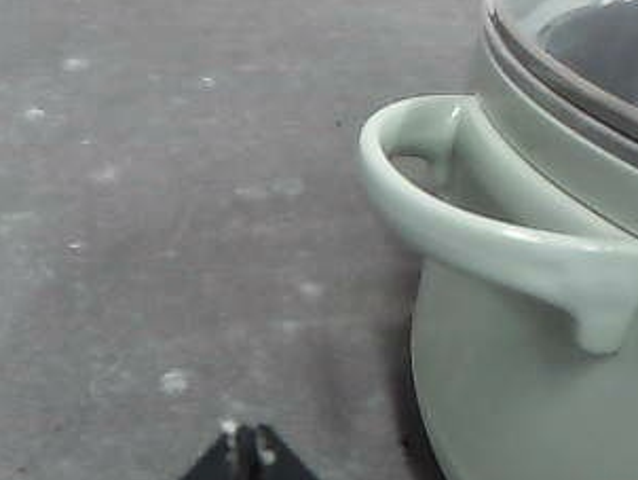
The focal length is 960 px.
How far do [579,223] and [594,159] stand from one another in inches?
0.49

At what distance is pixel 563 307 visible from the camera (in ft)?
0.62

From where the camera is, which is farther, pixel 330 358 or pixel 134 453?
pixel 330 358

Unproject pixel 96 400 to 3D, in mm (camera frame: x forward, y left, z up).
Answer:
(316, 75, -54)

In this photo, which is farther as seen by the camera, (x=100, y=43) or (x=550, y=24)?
(x=100, y=43)

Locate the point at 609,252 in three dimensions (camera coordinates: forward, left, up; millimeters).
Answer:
(182, -53, -2)

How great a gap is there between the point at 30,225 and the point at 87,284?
5.4 cm

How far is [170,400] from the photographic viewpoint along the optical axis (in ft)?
1.05

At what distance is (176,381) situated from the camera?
327 millimetres

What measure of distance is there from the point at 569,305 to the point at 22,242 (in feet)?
0.89

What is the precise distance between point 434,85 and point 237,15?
16.1 centimetres

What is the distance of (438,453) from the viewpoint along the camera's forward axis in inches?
10.64

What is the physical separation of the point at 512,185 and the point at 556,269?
0.03 metres

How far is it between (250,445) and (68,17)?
56.0 centimetres

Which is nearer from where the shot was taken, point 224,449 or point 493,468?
point 224,449

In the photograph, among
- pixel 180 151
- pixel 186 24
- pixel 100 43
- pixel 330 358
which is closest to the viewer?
pixel 330 358

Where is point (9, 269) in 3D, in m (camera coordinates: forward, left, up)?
(0.378, 0.124, -0.012)

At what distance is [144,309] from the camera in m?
0.36

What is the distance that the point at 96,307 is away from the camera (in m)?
0.36

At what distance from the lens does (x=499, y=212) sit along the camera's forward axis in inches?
8.33

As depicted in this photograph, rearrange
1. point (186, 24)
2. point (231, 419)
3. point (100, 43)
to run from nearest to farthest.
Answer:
point (231, 419), point (100, 43), point (186, 24)

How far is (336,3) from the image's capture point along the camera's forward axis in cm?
68.3

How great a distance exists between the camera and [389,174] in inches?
7.75
